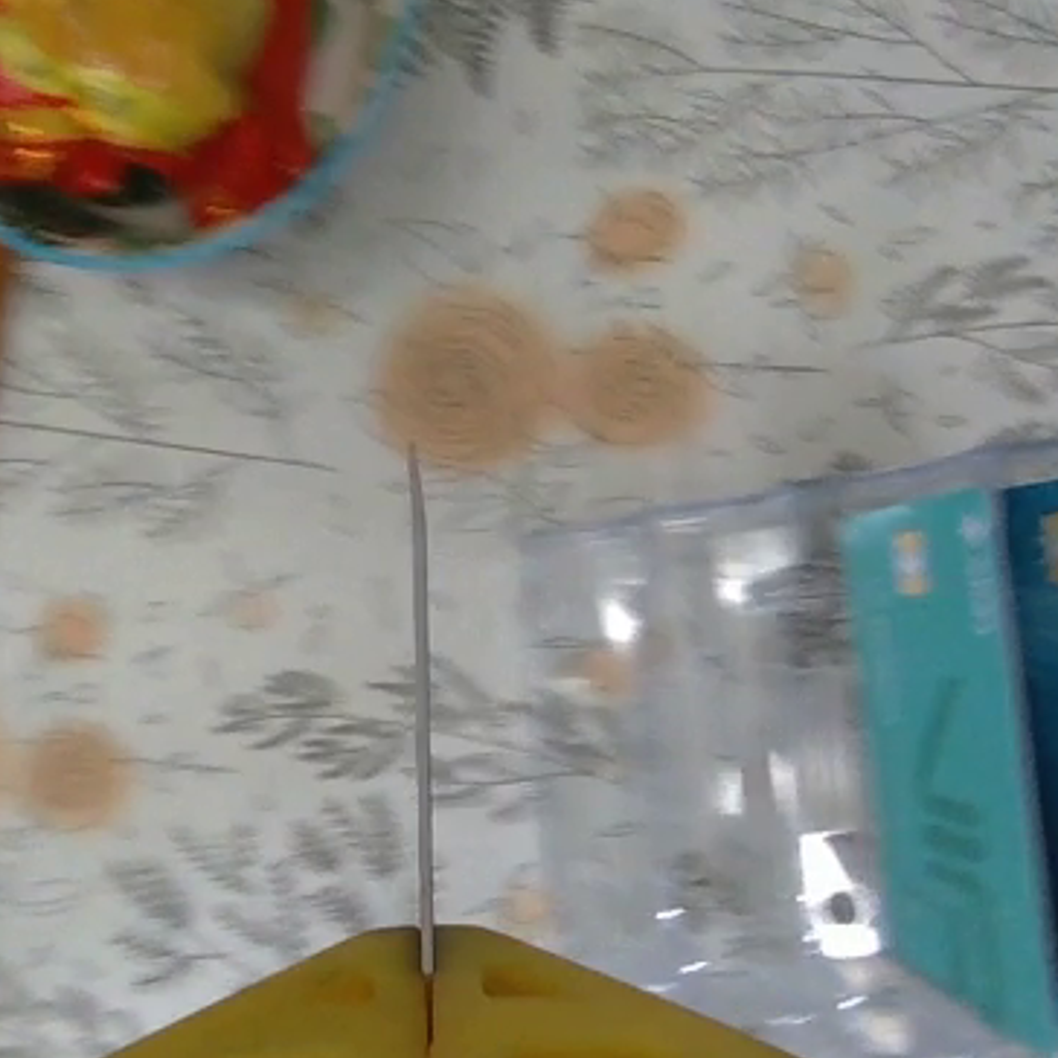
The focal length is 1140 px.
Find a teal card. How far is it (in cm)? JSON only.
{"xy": [922, 565], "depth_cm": 19.0}
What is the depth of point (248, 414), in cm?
29.0
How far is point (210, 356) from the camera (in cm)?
29.3
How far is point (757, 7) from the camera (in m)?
0.27
